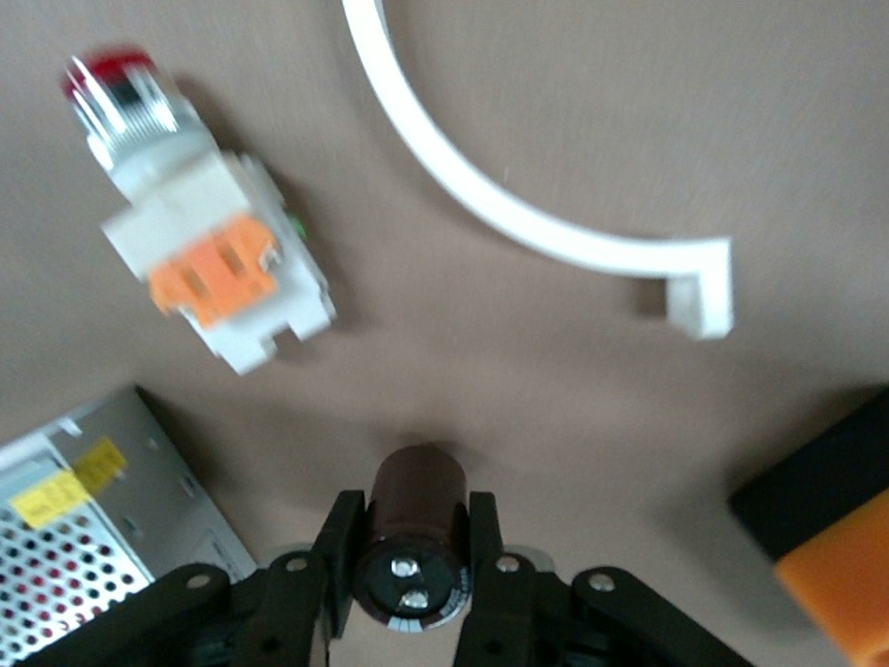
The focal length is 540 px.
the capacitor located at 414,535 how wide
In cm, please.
2.6 centimeters

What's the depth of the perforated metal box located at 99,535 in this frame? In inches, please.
5.7 inches

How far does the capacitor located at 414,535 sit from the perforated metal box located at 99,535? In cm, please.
8.7 centimeters

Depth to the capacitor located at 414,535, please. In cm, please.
12.9 centimeters

